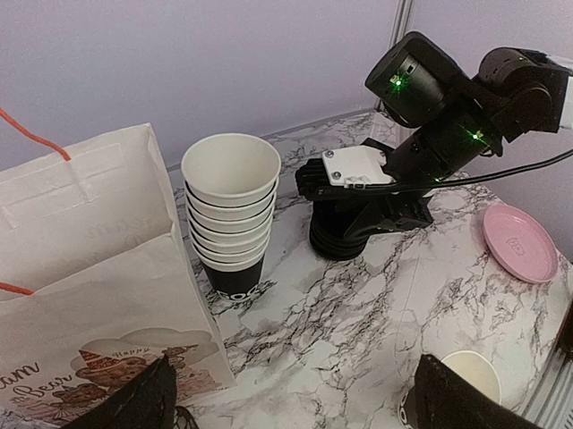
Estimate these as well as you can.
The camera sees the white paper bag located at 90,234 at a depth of 21.4 centimeters.
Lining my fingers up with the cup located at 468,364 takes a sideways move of 17.8 centimeters right.
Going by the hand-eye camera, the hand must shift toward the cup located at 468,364 down.
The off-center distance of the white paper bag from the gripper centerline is 16.9 centimeters left.
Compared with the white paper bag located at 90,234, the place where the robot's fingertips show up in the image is lower.
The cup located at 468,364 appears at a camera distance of 24.8 centimeters.
